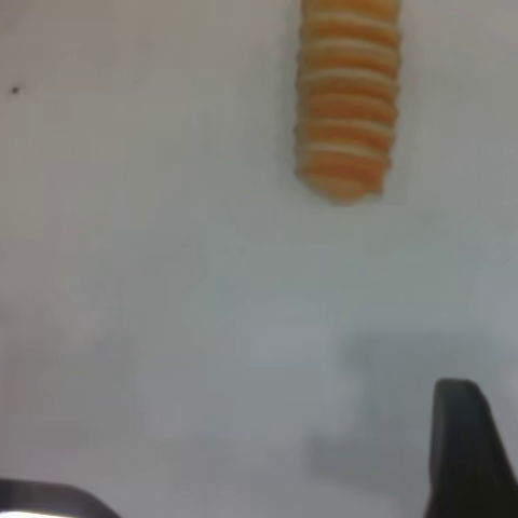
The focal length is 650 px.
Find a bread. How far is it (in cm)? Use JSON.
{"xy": [348, 101], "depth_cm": 38.4}
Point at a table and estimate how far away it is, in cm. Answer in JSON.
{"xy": [136, 270], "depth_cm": 41.1}
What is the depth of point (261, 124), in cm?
42.6
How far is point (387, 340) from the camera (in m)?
0.41
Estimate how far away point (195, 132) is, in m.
0.42
